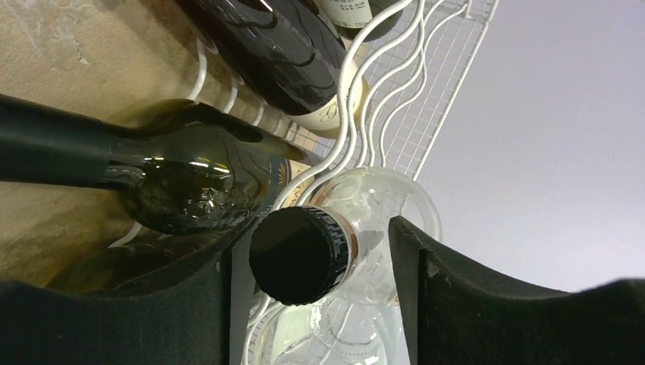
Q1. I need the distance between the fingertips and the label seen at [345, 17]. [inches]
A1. 7.2

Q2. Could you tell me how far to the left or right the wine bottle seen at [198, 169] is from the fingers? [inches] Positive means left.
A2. 2.4

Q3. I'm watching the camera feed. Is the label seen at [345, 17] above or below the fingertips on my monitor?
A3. above

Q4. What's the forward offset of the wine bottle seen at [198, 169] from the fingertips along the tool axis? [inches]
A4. 1.0

